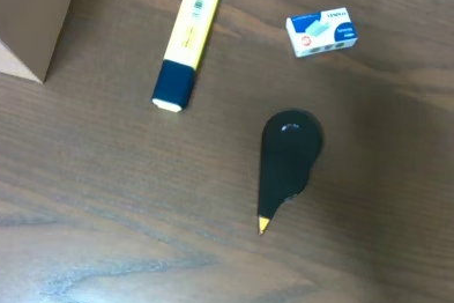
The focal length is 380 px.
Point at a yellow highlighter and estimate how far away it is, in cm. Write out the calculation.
Location: (175, 86)
Endpoints: (169, 45), (200, 54)
Span in the image = √((200 − 169)² + (54 − 45)²) = 32 px
Physical span ≈ 2.4 cm
Depth = focal length × physical span / span in the image = 380 × 2.4 / 32 = 28.5 cm
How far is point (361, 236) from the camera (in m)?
0.31
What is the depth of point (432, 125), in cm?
33.2
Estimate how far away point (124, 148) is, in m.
0.28
